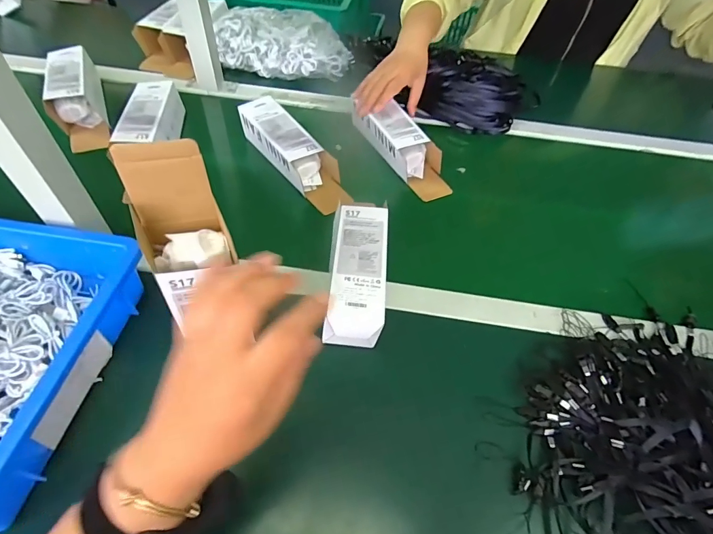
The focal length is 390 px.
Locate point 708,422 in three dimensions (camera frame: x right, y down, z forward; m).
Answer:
(0.357, 0.158, 0.402)

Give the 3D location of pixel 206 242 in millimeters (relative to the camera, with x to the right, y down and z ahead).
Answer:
(-122, -20, 311)

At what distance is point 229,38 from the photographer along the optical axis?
799 mm

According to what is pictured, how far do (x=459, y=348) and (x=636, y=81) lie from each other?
1.025 meters

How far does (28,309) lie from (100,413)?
0.468ft

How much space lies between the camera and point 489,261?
2.396 ft

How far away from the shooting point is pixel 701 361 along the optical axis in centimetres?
47.0

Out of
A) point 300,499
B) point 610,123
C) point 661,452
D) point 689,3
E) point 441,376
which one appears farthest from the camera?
point 610,123

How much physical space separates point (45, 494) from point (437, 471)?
44.4 centimetres

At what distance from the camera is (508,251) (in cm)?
73.3

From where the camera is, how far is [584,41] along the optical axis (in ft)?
3.072

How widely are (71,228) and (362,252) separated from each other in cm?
34.8

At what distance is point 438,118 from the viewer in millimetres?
779

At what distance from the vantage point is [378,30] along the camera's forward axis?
197.3 cm

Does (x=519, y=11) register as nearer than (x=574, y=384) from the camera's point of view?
No

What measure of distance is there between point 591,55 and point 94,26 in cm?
137.9

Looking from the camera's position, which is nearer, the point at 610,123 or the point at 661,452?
the point at 661,452

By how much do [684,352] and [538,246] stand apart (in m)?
0.272

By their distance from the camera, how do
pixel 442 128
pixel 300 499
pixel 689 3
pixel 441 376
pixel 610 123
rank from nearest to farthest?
pixel 300 499 < pixel 441 376 < pixel 442 128 < pixel 689 3 < pixel 610 123

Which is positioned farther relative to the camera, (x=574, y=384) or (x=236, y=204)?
(x=236, y=204)

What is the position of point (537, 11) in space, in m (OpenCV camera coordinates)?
(0.415, -0.585, 0.906)

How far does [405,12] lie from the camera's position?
2.494 feet

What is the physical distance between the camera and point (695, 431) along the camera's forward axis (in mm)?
353
